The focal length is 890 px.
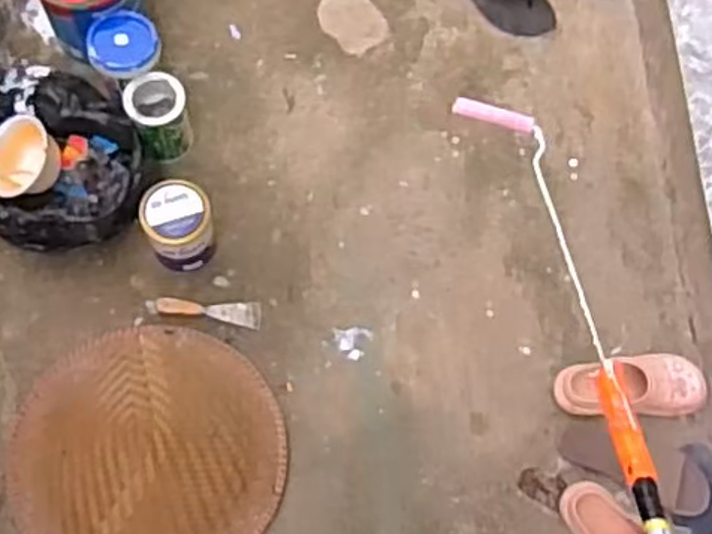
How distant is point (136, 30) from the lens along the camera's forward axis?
59.03 inches

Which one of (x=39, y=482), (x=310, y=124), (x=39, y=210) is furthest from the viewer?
(x=310, y=124)

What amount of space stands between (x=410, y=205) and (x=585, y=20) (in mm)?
519

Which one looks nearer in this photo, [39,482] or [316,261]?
[39,482]

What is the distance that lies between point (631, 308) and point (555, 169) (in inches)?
11.46

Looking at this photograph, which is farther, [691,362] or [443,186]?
[443,186]

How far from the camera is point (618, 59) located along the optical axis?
66.81 inches

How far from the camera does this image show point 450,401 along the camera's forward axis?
4.777 feet

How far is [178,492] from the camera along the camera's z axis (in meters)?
1.278

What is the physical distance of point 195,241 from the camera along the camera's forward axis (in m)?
1.448

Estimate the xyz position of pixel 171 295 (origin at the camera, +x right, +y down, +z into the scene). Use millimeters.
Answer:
(-308, 50, 1484)

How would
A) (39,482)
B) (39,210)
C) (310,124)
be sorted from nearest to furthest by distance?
(39,482), (39,210), (310,124)

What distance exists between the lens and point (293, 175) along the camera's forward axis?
1599mm

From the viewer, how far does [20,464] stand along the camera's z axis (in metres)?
1.344

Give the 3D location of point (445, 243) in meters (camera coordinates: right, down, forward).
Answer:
(0.156, -0.039, 1.561)

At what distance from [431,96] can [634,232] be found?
0.448m

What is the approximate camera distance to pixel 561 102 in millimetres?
1681

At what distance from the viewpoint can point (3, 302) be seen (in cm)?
147.5

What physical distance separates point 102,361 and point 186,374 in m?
0.141

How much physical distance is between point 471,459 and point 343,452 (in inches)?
8.28

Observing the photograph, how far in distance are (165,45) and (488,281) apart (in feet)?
2.408

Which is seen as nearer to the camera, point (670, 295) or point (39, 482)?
point (39, 482)

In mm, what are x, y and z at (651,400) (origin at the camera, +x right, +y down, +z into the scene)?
(471, 213, 1399)
